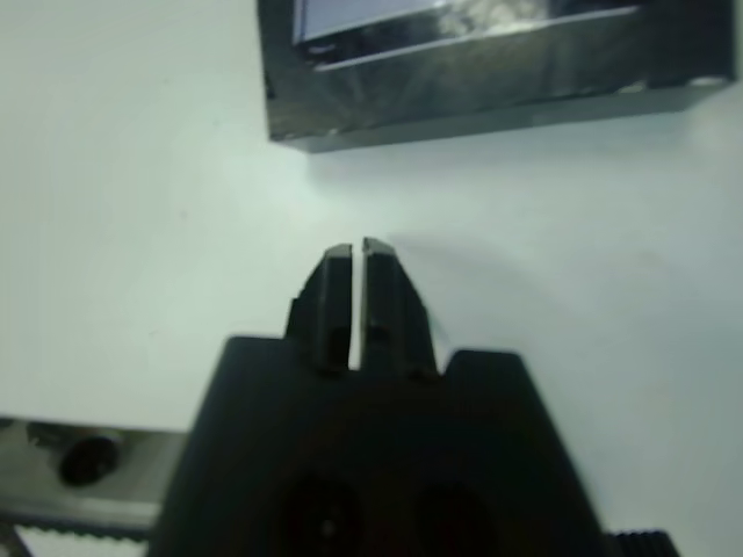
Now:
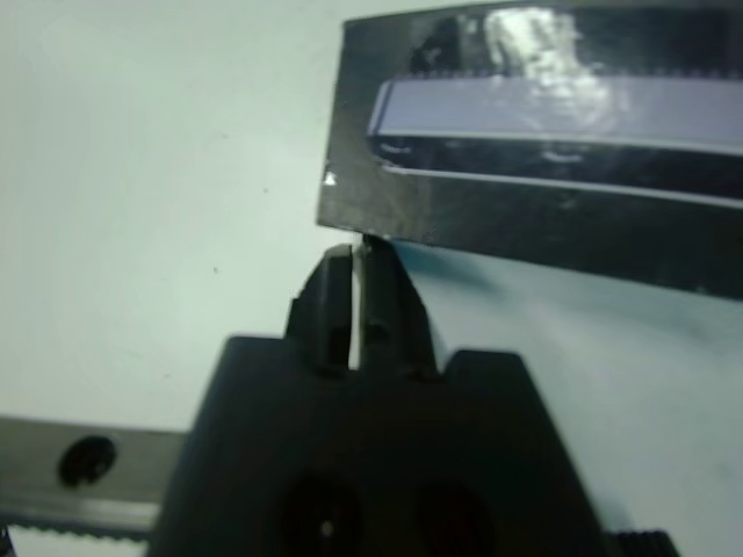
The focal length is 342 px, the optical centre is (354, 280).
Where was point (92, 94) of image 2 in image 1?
[37, 81]
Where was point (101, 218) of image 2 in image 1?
[69, 202]
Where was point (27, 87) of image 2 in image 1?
out of view
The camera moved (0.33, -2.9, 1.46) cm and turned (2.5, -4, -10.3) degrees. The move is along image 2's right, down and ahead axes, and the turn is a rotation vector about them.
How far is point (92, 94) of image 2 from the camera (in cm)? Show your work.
Match in image 1: (37, 81)
Lens distortion: too large to triangulate
Estimated depth: about 18.9 cm
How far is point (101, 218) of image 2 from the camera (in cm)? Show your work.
Match in image 1: (69, 202)
Lens distortion: small
With the camera's turn undone = (69, 202) rotated by (-2.5, 4, 10.3) degrees = (126, 177)
Parallax in y = 177 - 218 = -41 px
Pixels from centre = 177 - 280 = -103 px
Depth = (focal length * move down - pixels from centre * move ahead) / parallax = (342 * (-2.9) - (-103) * 1.46) / (-41) = (-991.8 - (-150.38)) / (-41) = -841.42 / (-41) = 20.5 cm
